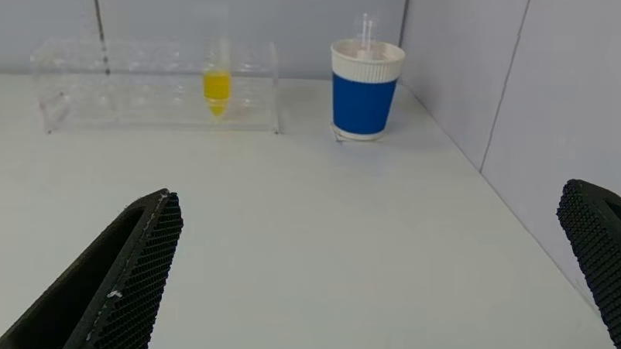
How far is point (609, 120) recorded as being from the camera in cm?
32.9

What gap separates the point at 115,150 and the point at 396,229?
0.918 ft

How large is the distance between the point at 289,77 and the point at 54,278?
1.536ft

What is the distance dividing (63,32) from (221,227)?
41.7cm

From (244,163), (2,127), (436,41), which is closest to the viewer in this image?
(244,163)

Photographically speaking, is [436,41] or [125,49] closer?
[436,41]

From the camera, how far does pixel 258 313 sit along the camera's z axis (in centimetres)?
31.7

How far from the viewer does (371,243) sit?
39.0 cm

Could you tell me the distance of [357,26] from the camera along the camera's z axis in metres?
0.715

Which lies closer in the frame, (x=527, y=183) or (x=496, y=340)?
(x=496, y=340)

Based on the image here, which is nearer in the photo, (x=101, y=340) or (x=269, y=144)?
(x=101, y=340)

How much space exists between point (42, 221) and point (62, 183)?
57 mm

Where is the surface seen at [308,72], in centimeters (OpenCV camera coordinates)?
(-0.2, -14.3, 73.4)

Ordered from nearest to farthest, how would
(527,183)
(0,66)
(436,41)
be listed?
(527,183), (436,41), (0,66)

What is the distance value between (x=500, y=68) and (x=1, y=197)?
445 mm

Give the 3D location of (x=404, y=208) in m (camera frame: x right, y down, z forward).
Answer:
(0.083, 0.030, 0.439)

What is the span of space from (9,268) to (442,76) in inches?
18.65

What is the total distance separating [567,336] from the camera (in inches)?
12.29

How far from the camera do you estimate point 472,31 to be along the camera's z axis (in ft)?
1.718

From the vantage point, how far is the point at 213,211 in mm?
416

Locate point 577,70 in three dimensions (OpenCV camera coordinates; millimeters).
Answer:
(194, -75, 364)

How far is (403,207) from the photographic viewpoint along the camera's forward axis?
0.442 metres

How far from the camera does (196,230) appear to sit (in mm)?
391
